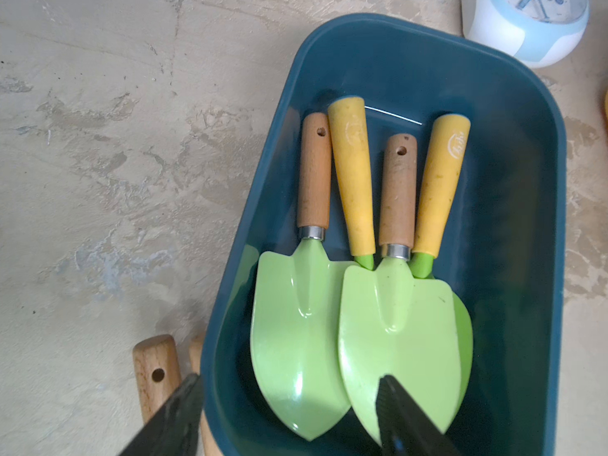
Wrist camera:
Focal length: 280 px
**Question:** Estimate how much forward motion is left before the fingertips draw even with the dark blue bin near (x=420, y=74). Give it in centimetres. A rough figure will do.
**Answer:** Around 16 centimeters.

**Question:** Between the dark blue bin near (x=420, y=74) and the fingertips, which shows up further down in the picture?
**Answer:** The fingertips.

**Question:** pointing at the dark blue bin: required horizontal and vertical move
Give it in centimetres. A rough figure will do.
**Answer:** Right 9 centimeters, then up 9 centimeters.

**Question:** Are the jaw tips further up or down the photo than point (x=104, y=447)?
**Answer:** Up.

